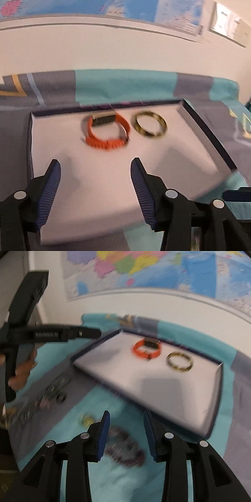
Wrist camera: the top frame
| camera-to-point at (11, 190) distance | 157 mm |
| depth difference (the point at (226, 32) farther than the wall at (93, 48)) | 84 mm |
| nearest pick (the point at (204, 102), the point at (110, 199)) | the point at (110, 199) |
| depth at the point at (13, 73) | 254 mm |
| spatial distance the wall at (93, 48) to the point at (11, 190) | 279 mm |
| depth reading for the point at (87, 129) | 238 mm |
